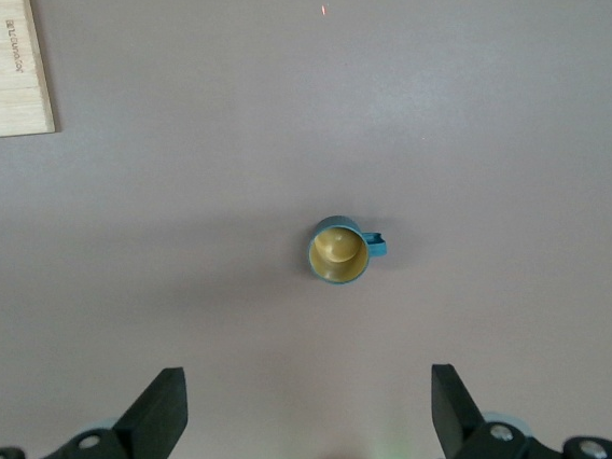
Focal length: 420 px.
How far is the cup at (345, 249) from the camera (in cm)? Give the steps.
Physical size: about 9.4 cm
Edge pixels: (329, 281), (358, 225)
Size in the image = sqrt((358 - 329)^2 + (281 - 225)^2) = 63 px
Distance = focal length * physical size / size in the image = 420 * 9.4 / 63 = 62.7 cm
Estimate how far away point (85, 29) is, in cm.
59.9
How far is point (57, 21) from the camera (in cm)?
59.8
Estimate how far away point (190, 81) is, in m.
0.609
